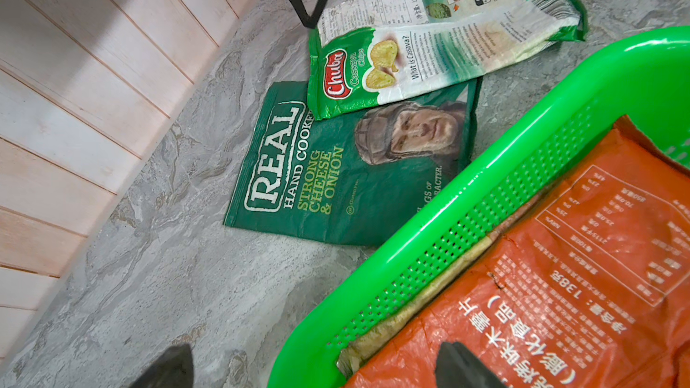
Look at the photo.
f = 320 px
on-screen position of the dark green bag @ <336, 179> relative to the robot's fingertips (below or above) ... above
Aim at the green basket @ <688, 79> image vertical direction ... up
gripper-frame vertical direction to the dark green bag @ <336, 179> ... down
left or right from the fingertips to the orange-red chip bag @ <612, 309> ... right
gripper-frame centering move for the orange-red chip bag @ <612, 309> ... right 18.3 cm, down 6.8 cm
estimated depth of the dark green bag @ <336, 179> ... 33.7 cm
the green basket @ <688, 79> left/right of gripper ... right
